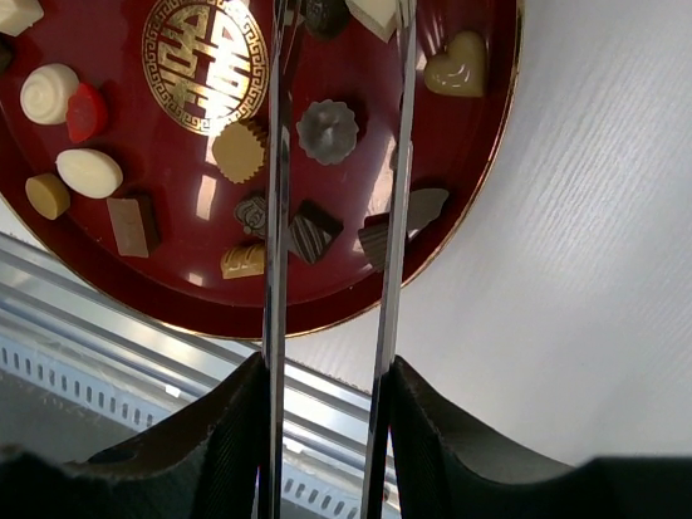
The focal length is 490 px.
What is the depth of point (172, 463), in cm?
6.5
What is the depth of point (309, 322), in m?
0.283
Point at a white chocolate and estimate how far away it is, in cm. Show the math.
Position in the image: (89, 172)
Edge pixels: (89, 150), (89, 197)
Apparent span = 197 - 150 = 47 px
Real span ≈ 2.7 cm
Depth = focal length * real span / apparent span = 490 * 2.7 / 47 = 28.1 cm
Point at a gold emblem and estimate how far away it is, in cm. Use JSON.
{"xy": [204, 49], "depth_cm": 24.4}
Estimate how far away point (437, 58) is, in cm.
21.4
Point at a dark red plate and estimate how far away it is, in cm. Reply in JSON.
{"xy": [178, 288], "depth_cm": 31.7}
